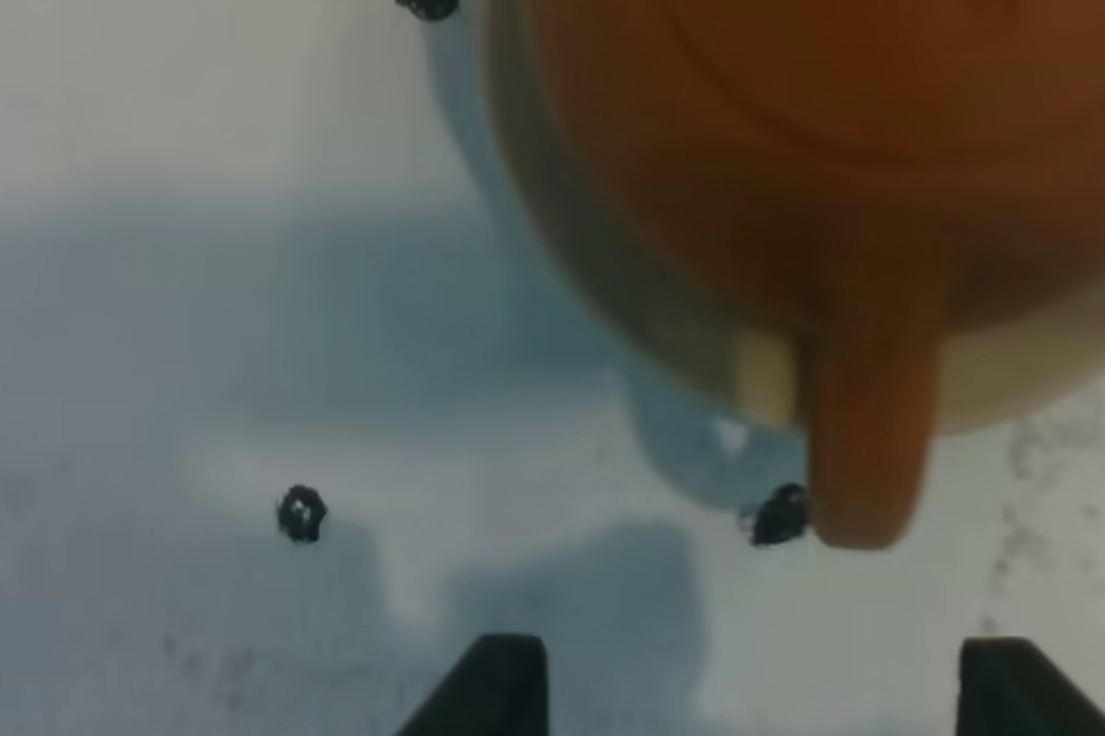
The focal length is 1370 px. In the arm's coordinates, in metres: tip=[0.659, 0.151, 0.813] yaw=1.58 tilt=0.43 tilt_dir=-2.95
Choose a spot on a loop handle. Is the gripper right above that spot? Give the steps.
Loop handle: at (870, 417)
Spot straight below the gripper: (786, 580)
Error right in the image ~ 0.010 m
Error up in the image ~ 0.024 m
Image right, in the arm's axes = (cos(yaw), sin(yaw)) = (cos(1.58), sin(1.58)) = (-0.009, 1.000)
Image up, in the arm's axes = (-sin(yaw), cos(yaw)) = (-1.000, -0.009)
Move = error right * image right + error up * image up = 0.010 * (-0.009, 1.000) + 0.024 * (-1.000, -0.009) = (-0.024, 0.010) m
Target = tip + move = (0.659, 0.151) + (-0.024, 0.010) = (0.635, 0.161) m
Length of the move = sqrt((-0.024)**2 + 0.010**2) = 0.026 m
Lined up (within 0.02 m)? 0.026 >= 0.02, so no
